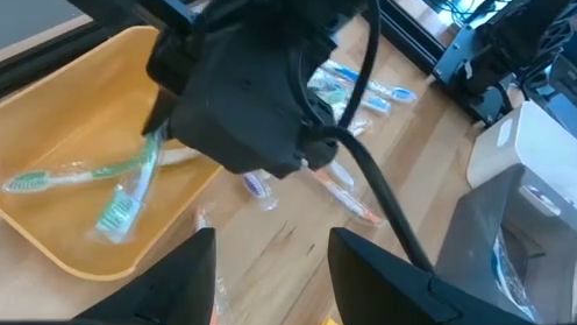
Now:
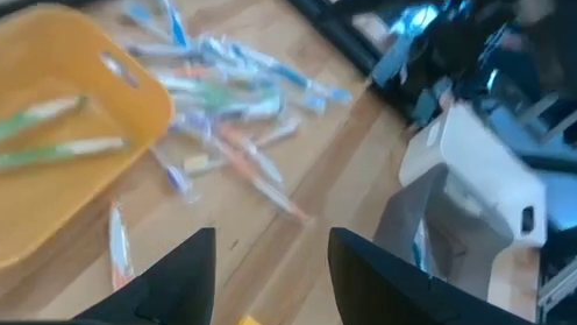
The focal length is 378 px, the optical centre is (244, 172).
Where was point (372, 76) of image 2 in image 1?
[436, 72]
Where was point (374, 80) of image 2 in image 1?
[437, 77]
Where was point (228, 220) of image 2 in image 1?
[304, 225]
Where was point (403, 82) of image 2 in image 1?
[468, 76]
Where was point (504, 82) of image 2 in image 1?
[563, 67]
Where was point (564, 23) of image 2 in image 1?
moved
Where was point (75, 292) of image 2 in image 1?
hidden
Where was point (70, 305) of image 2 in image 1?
hidden
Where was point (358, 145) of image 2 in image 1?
[424, 145]
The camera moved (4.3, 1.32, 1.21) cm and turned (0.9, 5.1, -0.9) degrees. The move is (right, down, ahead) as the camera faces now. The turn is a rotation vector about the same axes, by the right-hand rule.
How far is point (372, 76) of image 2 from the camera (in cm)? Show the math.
In image 1: (436, 72)
Lens distortion: small
Corrected for the turn = (436, 72) rotated by (-0.9, -5.1, 0.9) degrees = (396, 85)
Shift in x = 396 − 372 = 24 px
Pixels from centre = 396 − 244 = 152 px
Depth = (focal length × move right − pixels from centre × move ahead) ÷ shift = (378 × 4.3 − 152 × 1.21) ÷ 24 = (1625.4 − 183.92) ÷ 24 = 1441.48 ÷ 24 = 60.1 cm
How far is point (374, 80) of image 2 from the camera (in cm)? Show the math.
In image 1: (437, 77)
Lens distortion: small
Corrected for the turn = (437, 77) rotated by (-0.9, -5.1, 0.9) degrees = (397, 90)
Shift in x = 397 − 374 = 23 px
Pixels from centre = 397 − 244 = 153 px
Depth = (focal length × move right − pixels from centre × move ahead) ÷ shift = (378 × 4.3 − 153 × 1.21) ÷ 23 = (1625.4 − 185.13) ÷ 23 = 1440.27 ÷ 23 = 62.6 cm
